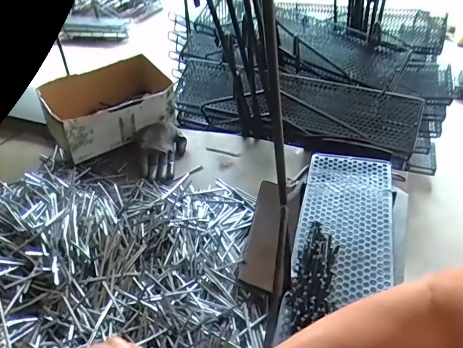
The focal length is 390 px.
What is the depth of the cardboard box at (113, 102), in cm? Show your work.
Endpoints: (48, 130), (171, 80)
Real span ≈ 31.8 cm
Span in the image = √((171 − 48)² + (130 − 80)²) = 133 px
Depth = focal length × real span ÷ span in the image = 390 × 31.8 ÷ 133 = 93.2 cm
